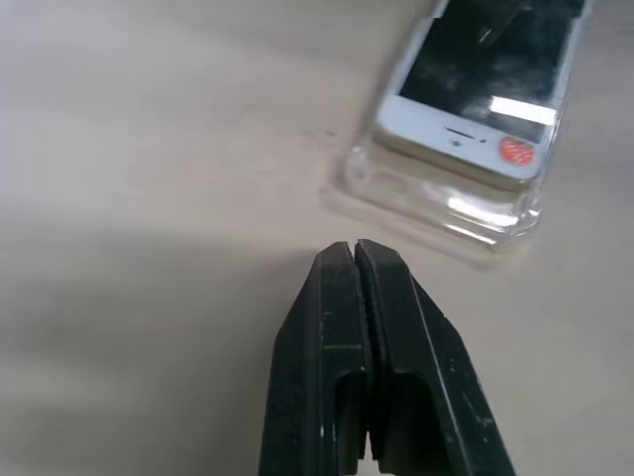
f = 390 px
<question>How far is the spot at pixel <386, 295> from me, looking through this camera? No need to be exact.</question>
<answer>3 inches</answer>
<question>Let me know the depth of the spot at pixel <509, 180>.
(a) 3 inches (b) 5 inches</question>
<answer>b</answer>
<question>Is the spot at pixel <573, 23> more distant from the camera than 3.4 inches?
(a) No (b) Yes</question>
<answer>b</answer>
